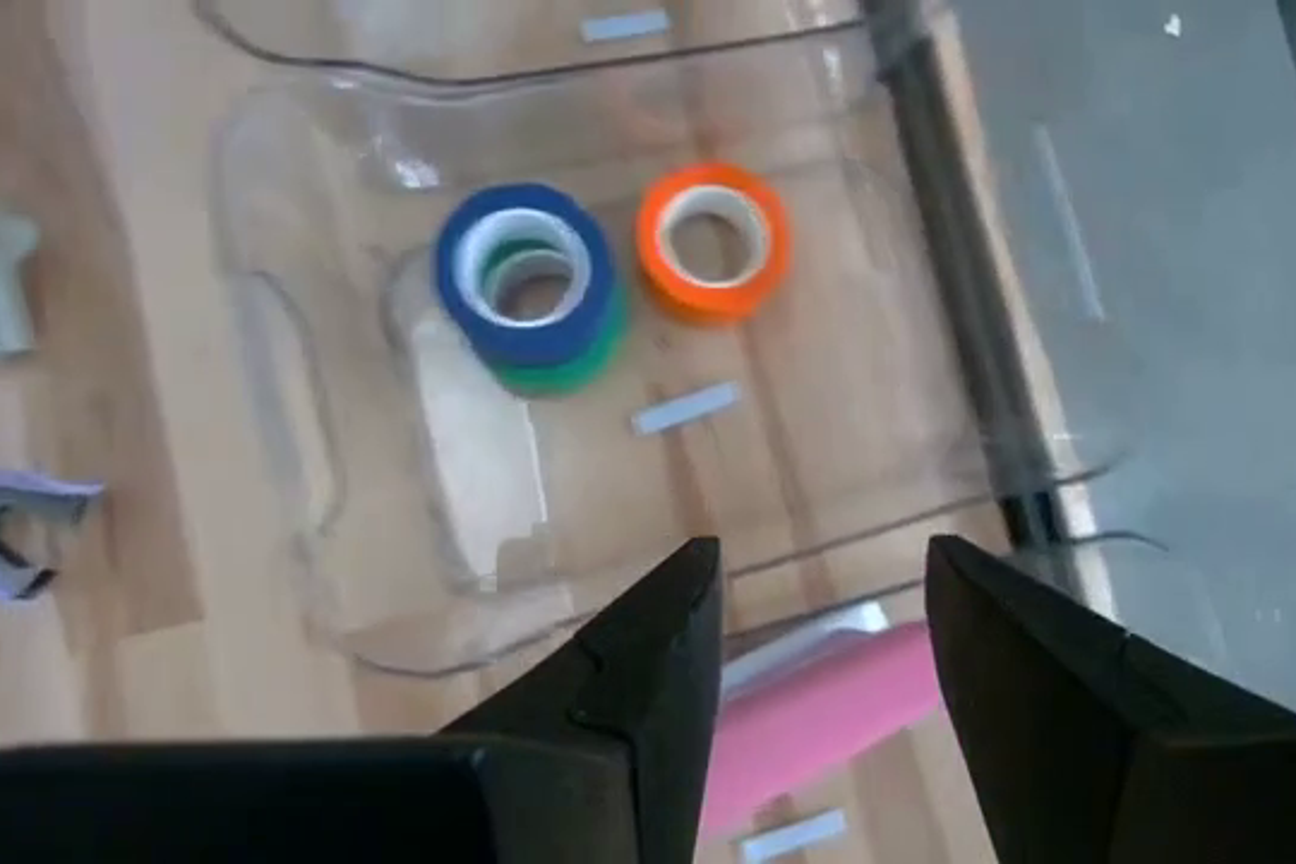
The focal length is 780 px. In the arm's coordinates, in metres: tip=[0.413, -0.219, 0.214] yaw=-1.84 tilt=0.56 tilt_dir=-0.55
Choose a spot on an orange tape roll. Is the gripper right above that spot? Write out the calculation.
Orange tape roll: pixel (711, 190)
Going straight down, the gripper lands at: (692, 572)
Offset right in the image ≈ 0.001 m
Offset up in the image ≈ 0.150 m
Image right, in the arm's axes = (cos(yaw), sin(yaw)) = (cos(-1.84), sin(-1.84)) = (-0.266, -0.964)
Image up, in the arm's axes = (-sin(yaw), cos(yaw)) = (0.964, -0.266)
Move = offset right × image right + offset up × image up = 0.001 × (-0.266, -0.964) + 0.150 × (0.964, -0.266) = (0.144, -0.041) m
Target = tip + move = (0.413, -0.219) + (0.144, -0.041) = (0.557, -0.260) m
Distance to move = √(0.144² + (-0.041)²) = 0.150 m
Lined up (within 0.02 m)? 0.150 ≥ 0.02, so no
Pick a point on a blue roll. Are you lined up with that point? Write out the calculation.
Blue roll: pixel (524, 212)
Going straight down, the gripper lands at: (692, 572)
Offset right in the image ≈ -0.067 m
Offset up in the image ≈ 0.123 m
Image right, in the arm's axes = (cos(yaw), sin(yaw)) = (cos(-1.84), sin(-1.84)) = (-0.266, -0.964)
Image up, in the arm's axes = (-sin(yaw), cos(yaw)) = (0.964, -0.266)
Move = offset right × image right + offset up × image up = -0.067 × (-0.266, -0.964) + 0.123 × (0.964, -0.266) = (0.136, 0.032) m
Target = tip + move = (0.413, -0.219) + (0.136, 0.032) = (0.549, -0.187) m
Distance to move = √(0.136² + 0.032²) = 0.140 m
Lined up (within 0.02 m)? 0.140 ≥ 0.02, so no
